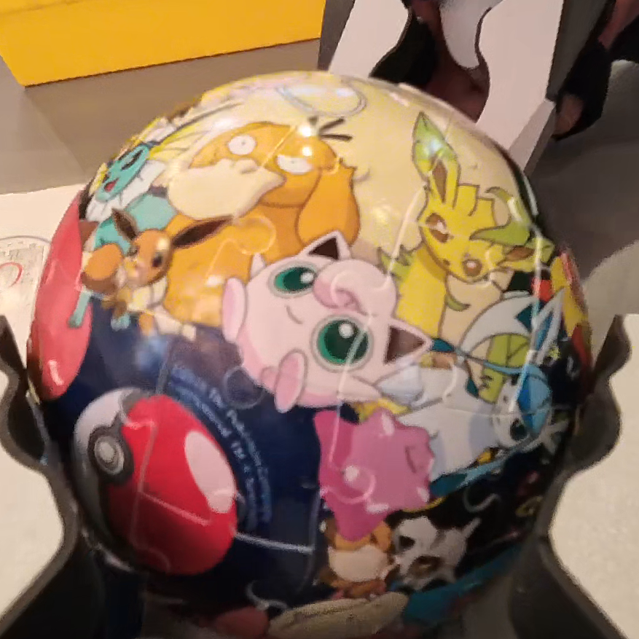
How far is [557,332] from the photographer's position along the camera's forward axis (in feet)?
0.34

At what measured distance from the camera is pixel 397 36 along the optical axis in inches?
8.48

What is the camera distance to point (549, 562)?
68 millimetres

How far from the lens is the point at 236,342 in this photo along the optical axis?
0.09m

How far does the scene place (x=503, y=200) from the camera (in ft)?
0.34

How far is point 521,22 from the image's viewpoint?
197mm

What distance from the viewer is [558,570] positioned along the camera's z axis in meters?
0.07

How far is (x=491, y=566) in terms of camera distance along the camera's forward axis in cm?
10.7

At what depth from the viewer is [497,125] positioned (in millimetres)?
194
